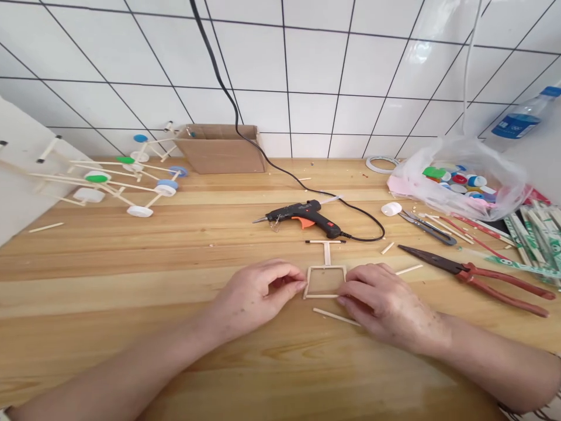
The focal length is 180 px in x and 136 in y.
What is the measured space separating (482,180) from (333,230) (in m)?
0.391

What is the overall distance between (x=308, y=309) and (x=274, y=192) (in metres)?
0.280

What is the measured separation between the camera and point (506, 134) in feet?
0.985

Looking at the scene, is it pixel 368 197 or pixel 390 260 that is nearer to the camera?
pixel 390 260

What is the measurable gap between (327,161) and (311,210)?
0.796ft

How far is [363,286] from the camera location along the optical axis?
0.189m

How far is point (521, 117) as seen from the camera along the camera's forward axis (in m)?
0.276

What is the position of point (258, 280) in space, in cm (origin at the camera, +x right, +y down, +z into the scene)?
(-2.0, 9.3, 19.2)

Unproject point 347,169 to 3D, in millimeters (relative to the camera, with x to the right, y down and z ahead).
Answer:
(169, -140, 437)

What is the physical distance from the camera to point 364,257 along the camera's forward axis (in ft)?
0.881

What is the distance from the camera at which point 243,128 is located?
1.394 feet

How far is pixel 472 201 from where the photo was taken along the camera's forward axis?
0.270m

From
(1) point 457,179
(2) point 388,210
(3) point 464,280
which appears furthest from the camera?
(1) point 457,179

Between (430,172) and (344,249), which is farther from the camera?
(430,172)

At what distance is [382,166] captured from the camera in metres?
0.434

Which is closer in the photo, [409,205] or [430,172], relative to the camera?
[409,205]

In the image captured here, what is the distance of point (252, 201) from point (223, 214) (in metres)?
0.062

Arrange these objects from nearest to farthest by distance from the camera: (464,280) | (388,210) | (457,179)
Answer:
(464,280) → (388,210) → (457,179)

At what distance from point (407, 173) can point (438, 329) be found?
32.8cm

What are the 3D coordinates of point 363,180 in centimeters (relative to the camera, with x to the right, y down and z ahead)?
(19.7, -9.7, 40.6)

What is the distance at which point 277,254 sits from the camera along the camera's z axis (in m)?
0.295

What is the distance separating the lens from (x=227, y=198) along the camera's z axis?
40.3 cm

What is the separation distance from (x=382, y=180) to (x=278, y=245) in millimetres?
310
